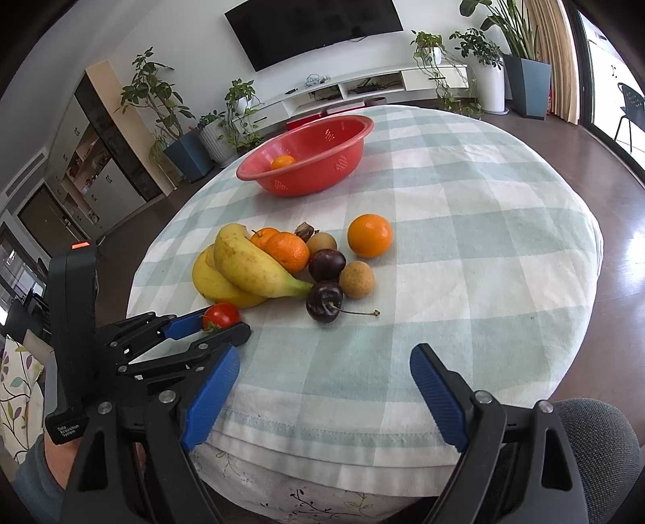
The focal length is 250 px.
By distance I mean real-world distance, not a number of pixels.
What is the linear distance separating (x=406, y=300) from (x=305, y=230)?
0.367ft

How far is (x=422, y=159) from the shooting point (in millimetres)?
278

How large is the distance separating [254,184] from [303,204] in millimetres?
157

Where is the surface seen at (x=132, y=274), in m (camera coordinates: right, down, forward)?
(-1.647, -0.046, 1.669)

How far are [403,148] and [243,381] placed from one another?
35.2cm

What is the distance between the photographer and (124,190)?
256.2 centimetres

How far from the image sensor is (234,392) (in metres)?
0.164

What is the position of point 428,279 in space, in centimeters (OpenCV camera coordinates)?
(7.9, -0.1, 17.4)

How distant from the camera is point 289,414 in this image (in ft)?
0.465

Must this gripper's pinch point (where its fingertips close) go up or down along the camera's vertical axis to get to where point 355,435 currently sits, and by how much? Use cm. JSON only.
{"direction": "down", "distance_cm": 5.2}

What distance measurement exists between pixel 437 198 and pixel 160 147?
309.1 cm

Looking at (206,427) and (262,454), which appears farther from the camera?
(262,454)

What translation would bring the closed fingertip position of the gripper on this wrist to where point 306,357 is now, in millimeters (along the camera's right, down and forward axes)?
(-13, 18, 38)

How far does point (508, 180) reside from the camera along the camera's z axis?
0.662 ft

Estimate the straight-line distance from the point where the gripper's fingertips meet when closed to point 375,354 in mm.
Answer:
41

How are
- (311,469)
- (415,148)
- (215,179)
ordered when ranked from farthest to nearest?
1. (215,179)
2. (415,148)
3. (311,469)

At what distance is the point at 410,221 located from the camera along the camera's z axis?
0.711 feet

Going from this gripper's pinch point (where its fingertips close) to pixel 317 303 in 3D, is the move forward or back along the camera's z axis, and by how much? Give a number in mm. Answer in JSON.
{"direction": "forward", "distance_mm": 41}

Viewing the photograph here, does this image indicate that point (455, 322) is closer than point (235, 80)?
Yes

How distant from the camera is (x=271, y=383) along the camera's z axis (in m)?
0.161

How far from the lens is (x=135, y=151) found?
2072 millimetres

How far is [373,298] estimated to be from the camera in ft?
0.595

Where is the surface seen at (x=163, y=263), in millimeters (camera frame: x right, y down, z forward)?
(-263, -27, 345)

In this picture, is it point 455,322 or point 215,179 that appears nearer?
point 455,322

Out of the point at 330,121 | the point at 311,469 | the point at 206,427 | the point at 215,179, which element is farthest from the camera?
the point at 215,179

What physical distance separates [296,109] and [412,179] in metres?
2.149

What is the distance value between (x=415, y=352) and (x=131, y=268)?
8.050ft
